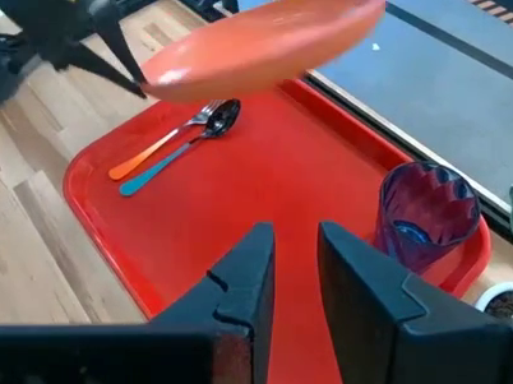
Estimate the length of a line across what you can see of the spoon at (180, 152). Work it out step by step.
Physical size ≈ 19.7 cm
Opposite edges: (127, 196), (240, 104)
Apparent size = sqrt((240 - 127)^2 + (196 - 104)^2) = 146 px
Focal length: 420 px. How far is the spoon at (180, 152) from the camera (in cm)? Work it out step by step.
Depth = focal length * physical size / apparent size = 420 * 19.7 / 146 = 56.7 cm
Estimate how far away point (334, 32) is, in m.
0.327
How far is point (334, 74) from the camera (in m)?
1.876
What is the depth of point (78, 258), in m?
0.494
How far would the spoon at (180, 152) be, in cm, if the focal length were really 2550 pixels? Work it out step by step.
Depth = focal length * physical size / apparent size = 2550 * 19.7 / 146 = 344.1 cm
